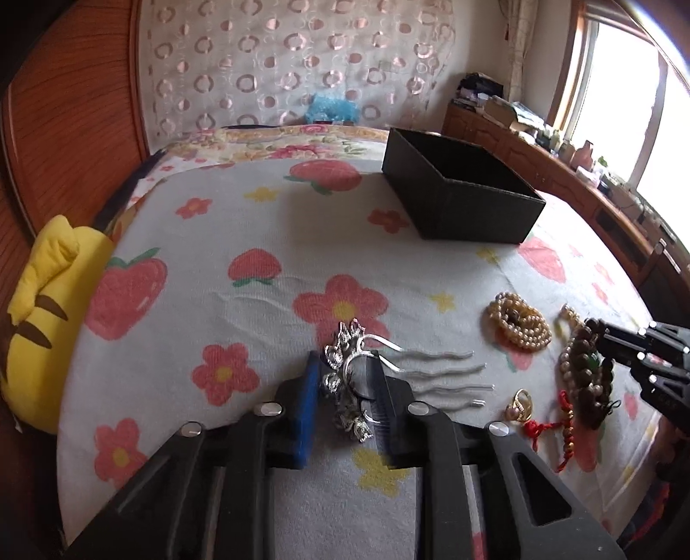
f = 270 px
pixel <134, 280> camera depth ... 14.9 centimeters
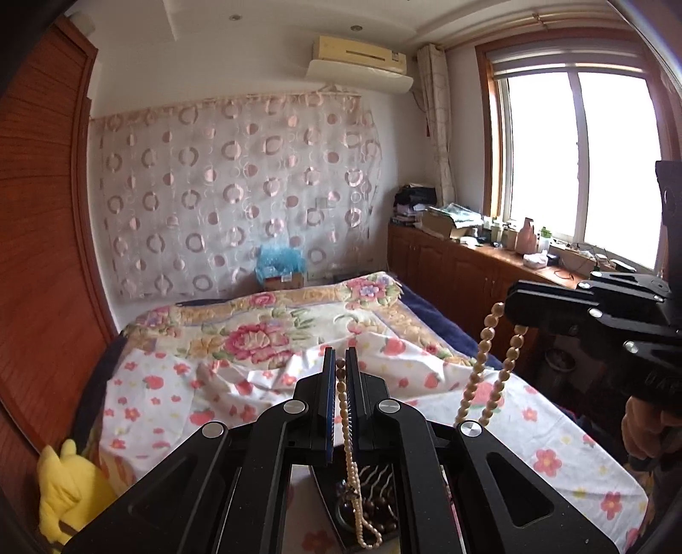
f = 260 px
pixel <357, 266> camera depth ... 227.9 centimeters
